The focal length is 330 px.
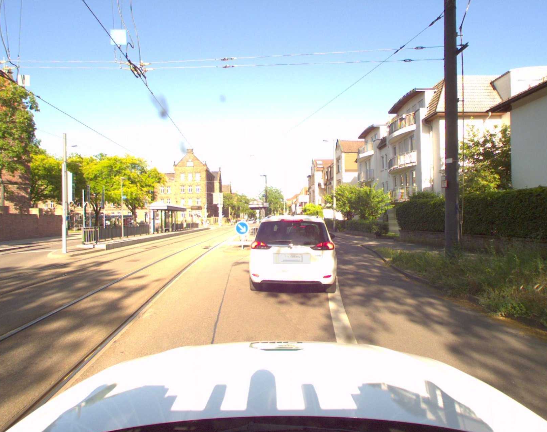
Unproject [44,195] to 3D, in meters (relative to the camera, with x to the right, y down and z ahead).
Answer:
(-41.05, -3.60, 58.51)

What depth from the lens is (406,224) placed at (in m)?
18.3

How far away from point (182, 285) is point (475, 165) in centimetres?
1649

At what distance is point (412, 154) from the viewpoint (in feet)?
84.5

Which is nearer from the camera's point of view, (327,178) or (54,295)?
(54,295)

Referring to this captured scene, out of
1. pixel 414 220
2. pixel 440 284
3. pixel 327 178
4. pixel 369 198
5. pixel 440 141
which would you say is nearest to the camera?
pixel 440 284

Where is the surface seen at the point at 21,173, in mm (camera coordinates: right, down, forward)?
(-25104, -4184, 32497)

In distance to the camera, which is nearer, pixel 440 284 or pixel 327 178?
pixel 440 284

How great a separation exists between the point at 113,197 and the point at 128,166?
26.0 ft

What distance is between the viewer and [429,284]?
7556 millimetres

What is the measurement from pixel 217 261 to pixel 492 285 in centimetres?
851

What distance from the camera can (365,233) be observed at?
25489 millimetres

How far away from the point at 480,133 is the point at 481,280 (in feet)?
60.3

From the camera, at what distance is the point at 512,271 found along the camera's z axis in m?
5.89

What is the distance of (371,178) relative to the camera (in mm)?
35690

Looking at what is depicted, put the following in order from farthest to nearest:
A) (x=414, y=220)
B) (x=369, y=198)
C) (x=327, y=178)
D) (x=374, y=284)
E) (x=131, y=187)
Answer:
(x=327, y=178) > (x=131, y=187) > (x=369, y=198) > (x=414, y=220) > (x=374, y=284)

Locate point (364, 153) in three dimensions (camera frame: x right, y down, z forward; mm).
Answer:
(10122, -6902, 36558)

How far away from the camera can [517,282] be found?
17.7ft

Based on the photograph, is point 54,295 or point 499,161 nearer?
point 54,295

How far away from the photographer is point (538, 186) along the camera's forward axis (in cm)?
987

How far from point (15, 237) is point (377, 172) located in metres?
33.4

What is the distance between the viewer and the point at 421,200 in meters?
16.7

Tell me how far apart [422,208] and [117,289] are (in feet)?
46.8
